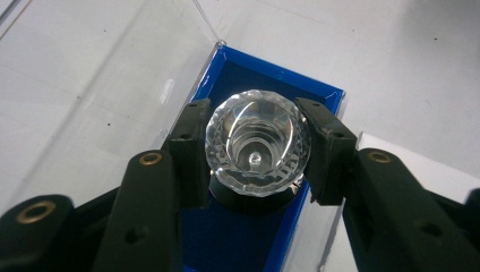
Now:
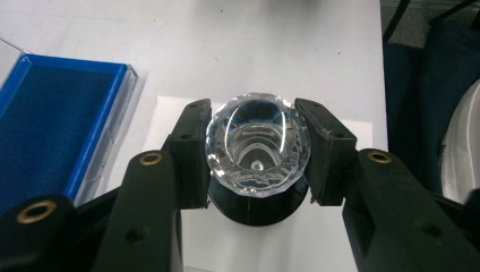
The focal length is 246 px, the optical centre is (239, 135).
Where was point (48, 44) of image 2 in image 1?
[226, 29]
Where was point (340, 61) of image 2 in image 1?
out of view
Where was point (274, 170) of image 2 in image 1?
moved
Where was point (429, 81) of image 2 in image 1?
out of view
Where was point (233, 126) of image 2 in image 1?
moved
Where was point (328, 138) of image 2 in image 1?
on the gripper
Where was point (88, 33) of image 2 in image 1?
[274, 27]
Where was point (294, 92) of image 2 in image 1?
out of view
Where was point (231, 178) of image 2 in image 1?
moved
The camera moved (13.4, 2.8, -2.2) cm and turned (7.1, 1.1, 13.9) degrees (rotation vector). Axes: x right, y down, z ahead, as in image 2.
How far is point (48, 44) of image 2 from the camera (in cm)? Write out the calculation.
In image 1: (226, 29)
Lens distortion: small
Without the rotation = (226, 29) rotated by (-7.1, -1.1, -13.9) degrees = (201, 69)
Disparity in x = 201 - 48 = 153 px
Pixels from centre = 201 - 239 = -38 px
Depth = (focal length * move right - pixels from centre * move ahead) / disparity = (246 * 13.4 - (-38) * (-2.2)) / 153 = (3296.4 - 83.6) / 153 = 3212.8 / 153 = 21.0 cm
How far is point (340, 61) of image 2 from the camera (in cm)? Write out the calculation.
In image 1: out of view, so can't triangulate
Estimated depth ~ 18.2 cm
